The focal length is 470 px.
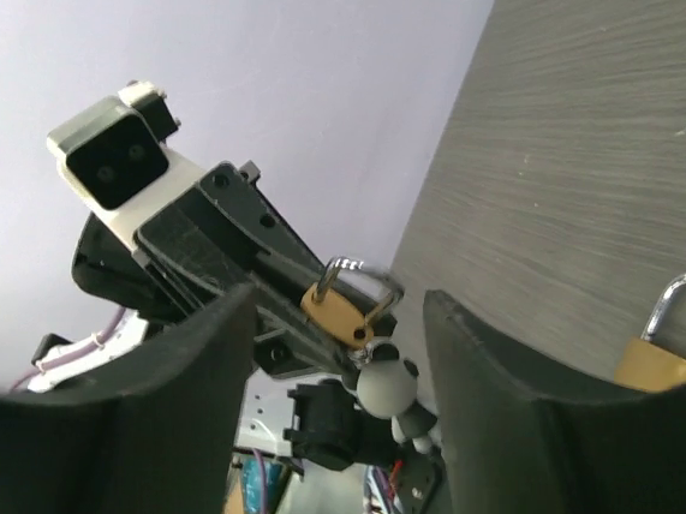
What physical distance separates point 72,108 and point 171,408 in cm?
74.2

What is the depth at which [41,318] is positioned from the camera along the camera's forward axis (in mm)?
750

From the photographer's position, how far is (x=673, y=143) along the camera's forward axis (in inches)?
13.83

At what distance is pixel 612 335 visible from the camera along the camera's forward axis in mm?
356

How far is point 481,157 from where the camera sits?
0.612m

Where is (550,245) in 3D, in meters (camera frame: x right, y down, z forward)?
(0.198, -0.011, 0.445)

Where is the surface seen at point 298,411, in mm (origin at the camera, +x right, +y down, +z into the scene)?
(-50, 173, 532)

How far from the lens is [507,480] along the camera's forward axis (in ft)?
0.253

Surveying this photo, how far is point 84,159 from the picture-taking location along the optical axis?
0.709 ft

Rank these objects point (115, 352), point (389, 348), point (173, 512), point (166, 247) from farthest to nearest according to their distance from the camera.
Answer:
point (115, 352) > point (166, 247) > point (389, 348) > point (173, 512)

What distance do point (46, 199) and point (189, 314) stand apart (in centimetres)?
59.5

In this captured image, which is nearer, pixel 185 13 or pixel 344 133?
pixel 185 13

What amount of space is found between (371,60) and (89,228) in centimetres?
59.3

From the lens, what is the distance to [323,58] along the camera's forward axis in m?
0.736

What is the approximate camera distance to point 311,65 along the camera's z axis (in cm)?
73.6

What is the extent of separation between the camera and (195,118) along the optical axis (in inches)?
28.31

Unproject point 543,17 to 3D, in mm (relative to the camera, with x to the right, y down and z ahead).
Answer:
(248, -296, 566)

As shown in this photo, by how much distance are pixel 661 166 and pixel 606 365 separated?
0.522 ft

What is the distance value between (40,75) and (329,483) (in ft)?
2.474

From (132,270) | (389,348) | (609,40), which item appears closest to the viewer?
(389,348)

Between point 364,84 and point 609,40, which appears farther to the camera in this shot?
point 364,84

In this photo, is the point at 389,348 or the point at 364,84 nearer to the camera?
the point at 389,348

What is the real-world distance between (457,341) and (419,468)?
475 millimetres
